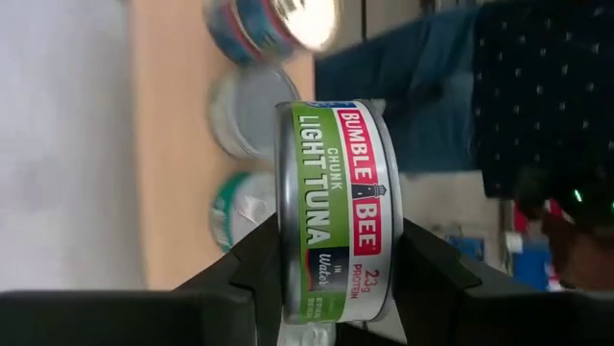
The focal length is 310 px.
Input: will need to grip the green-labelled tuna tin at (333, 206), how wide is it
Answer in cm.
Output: Close to 3.4 cm.
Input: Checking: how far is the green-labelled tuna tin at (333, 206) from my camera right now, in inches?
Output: I'd say 3.3 in.
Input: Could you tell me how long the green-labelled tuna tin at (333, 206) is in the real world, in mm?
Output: My estimate is 69 mm.
